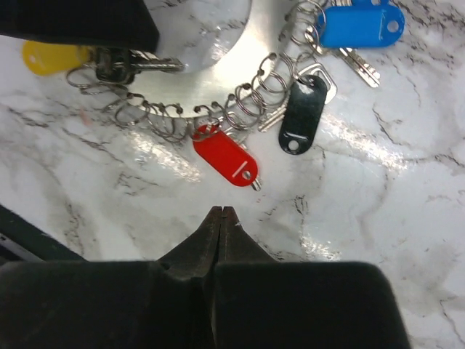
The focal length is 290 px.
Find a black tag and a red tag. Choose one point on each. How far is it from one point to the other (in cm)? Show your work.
Black tag: at (309, 91), depth ≈ 17.2 cm
Red tag: at (219, 149), depth ≈ 18.2 cm
Difference in the image plane ≈ 6.5 cm
Depth difference = 18.2 - 17.2 = 1.0 cm
Distance = √(difference in the image plane² + depth difference²) = √(6.5² + 1.0²) = 6.6 cm
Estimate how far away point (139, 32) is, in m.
0.155
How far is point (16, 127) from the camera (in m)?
0.196
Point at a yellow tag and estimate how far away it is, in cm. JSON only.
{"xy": [46, 58], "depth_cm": 18.4}
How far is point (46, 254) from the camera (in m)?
0.214
